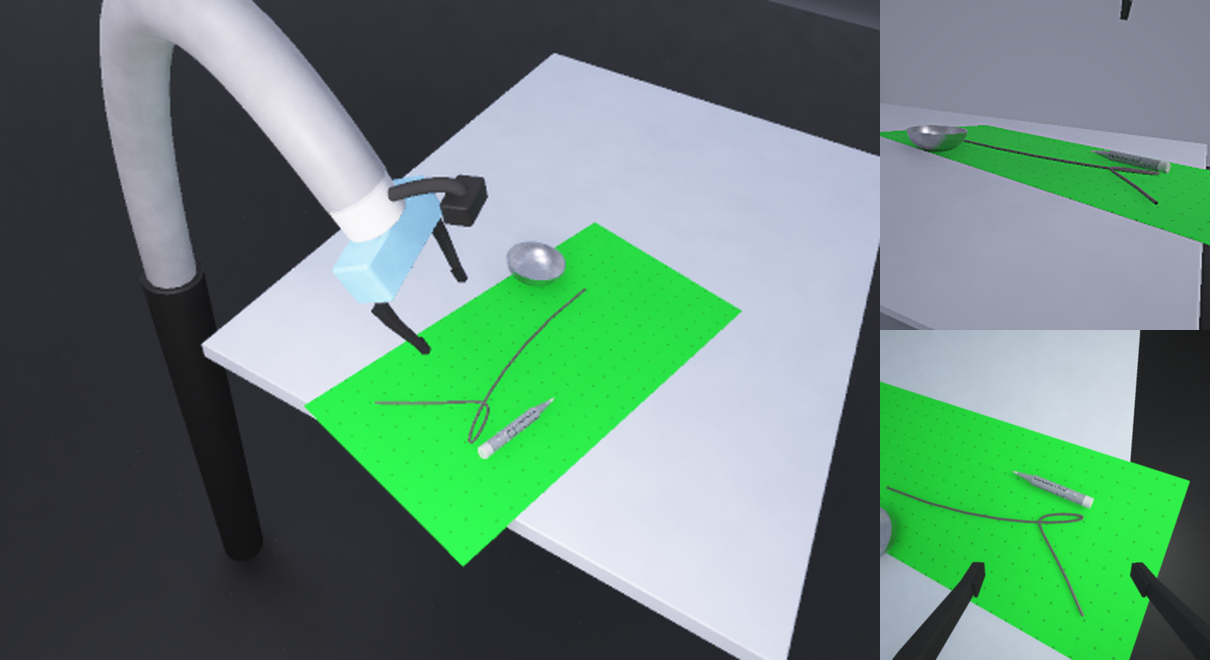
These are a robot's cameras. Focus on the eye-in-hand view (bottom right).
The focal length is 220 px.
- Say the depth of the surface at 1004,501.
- About 37.0 cm.
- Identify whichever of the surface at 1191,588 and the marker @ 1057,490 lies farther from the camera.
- The surface at 1191,588.
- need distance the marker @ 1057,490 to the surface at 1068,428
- About 11.4 cm.
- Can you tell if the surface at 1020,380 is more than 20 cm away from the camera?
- Yes.
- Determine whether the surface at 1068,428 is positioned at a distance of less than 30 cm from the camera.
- No.
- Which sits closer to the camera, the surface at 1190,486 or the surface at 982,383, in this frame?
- The surface at 982,383.
